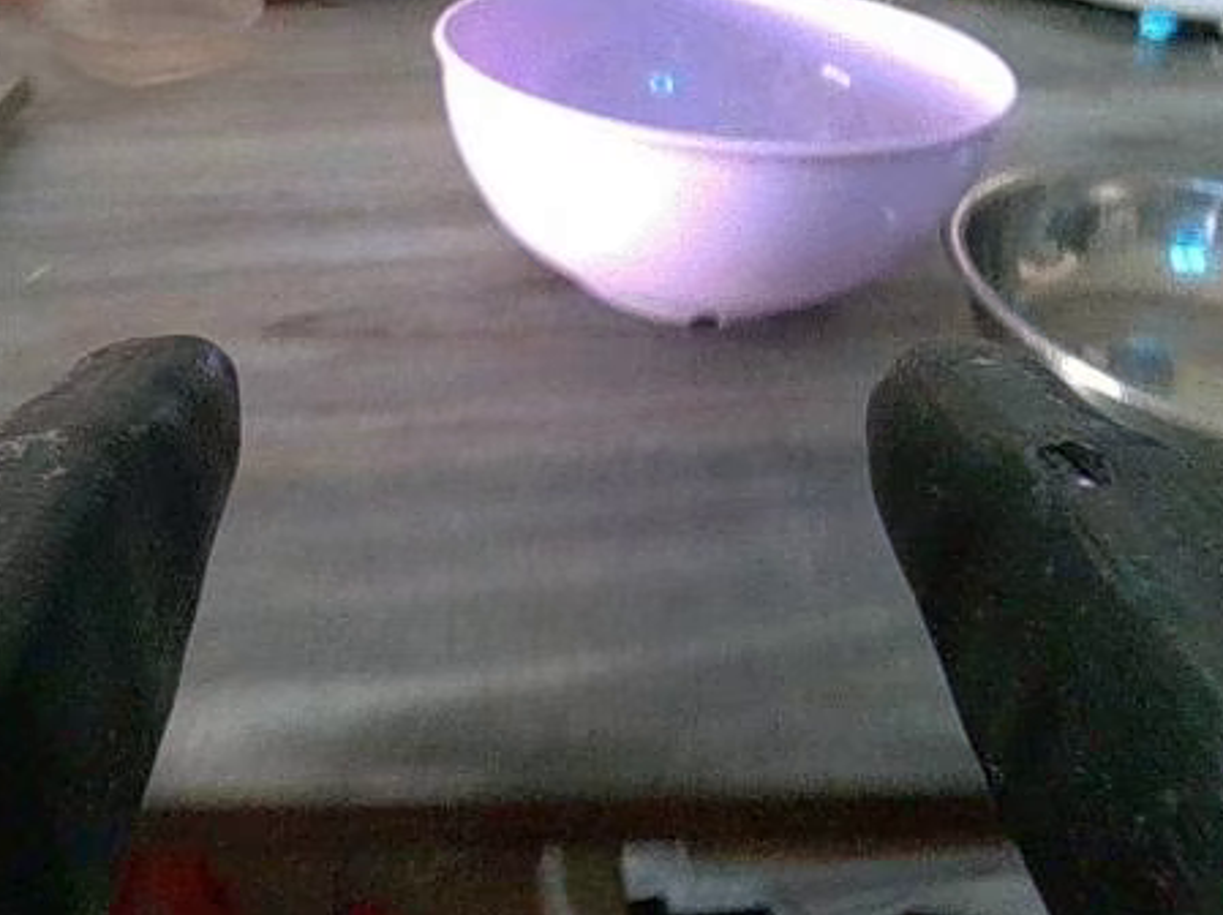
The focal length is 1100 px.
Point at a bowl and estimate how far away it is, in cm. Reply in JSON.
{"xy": [717, 148], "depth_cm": 20.2}
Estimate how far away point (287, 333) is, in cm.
25.3
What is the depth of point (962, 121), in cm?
25.4
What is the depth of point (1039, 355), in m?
0.216
